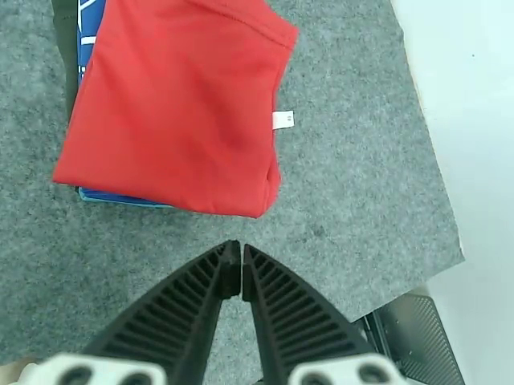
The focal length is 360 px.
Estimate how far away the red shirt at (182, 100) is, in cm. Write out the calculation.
True size: about 13.5 cm
Endpoints: (79, 88), (273, 111)
Size in pixels = sqrt((273 - 79)^2 + (111 - 88)^2) = 195 px
Depth = focal length * true size / size in pixels = 360 * 13.5 / 195 = 24.9 cm
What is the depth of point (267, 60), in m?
0.279
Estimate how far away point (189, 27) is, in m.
0.258
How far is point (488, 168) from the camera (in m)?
0.456
